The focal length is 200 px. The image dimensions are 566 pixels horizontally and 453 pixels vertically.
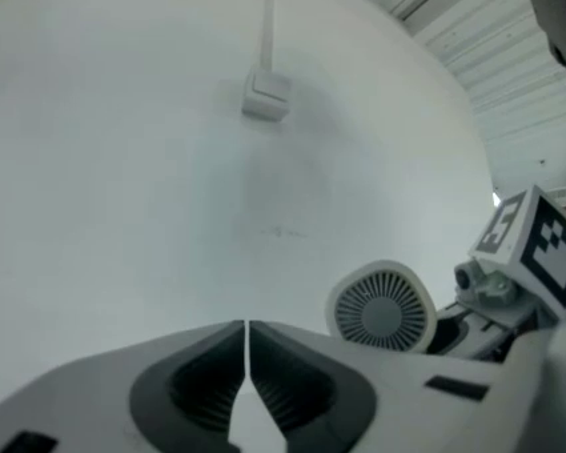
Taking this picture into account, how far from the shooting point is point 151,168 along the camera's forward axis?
27.4cm

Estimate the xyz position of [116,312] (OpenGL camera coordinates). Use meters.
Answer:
(-0.251, -0.136, -0.232)

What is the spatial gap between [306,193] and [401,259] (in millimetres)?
342

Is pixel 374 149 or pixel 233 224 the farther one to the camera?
pixel 374 149

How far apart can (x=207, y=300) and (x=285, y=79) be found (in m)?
0.434

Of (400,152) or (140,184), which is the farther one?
(400,152)

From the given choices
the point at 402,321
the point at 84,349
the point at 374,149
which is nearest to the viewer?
the point at 402,321

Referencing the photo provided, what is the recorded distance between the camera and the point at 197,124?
12.32 inches

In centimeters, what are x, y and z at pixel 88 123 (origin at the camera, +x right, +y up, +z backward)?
(-32.7, 18.1, -22.5)

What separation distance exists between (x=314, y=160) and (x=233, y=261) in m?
0.265

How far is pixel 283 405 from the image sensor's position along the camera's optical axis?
3.00 inches

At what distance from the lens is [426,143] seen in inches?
26.79

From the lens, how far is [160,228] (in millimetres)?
276

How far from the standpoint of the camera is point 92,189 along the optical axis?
9.02 inches

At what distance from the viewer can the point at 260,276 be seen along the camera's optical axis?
0.341 m

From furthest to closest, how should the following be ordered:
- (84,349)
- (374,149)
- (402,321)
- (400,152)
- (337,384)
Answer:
(400,152) > (374,149) > (84,349) > (402,321) > (337,384)

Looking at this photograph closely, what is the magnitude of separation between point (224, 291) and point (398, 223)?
48.2 cm

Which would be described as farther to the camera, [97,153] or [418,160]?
[418,160]

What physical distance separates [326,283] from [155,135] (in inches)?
16.70

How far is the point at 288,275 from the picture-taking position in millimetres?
365

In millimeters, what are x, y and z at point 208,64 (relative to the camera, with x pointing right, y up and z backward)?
(-143, 339, -329)

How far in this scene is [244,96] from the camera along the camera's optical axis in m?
0.319

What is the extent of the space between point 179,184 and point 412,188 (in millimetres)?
641
